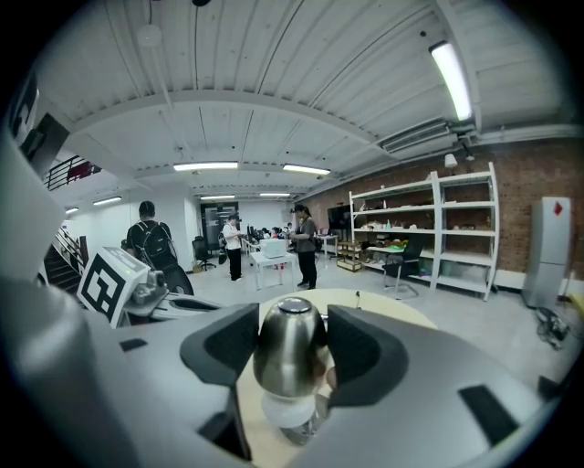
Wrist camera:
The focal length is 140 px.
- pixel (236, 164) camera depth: 218 centimetres
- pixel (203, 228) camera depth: 501 centimetres
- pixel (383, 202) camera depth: 255 centimetres
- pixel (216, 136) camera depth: 184 centimetres
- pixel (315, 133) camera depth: 211 centimetres
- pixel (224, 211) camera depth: 516 centimetres
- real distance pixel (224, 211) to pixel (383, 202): 539 centimetres
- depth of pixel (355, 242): 324 centimetres
